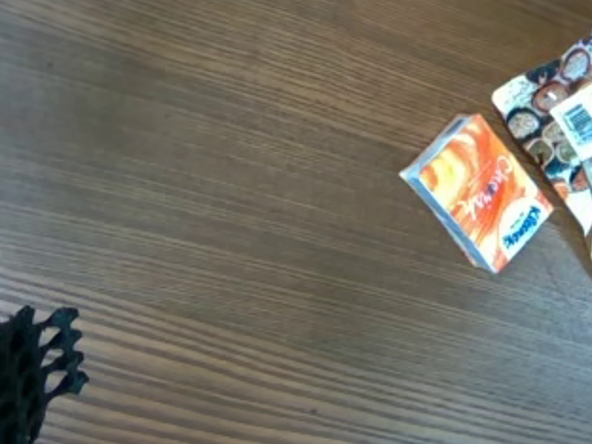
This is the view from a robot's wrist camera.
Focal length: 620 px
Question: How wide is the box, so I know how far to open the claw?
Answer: 7 centimeters

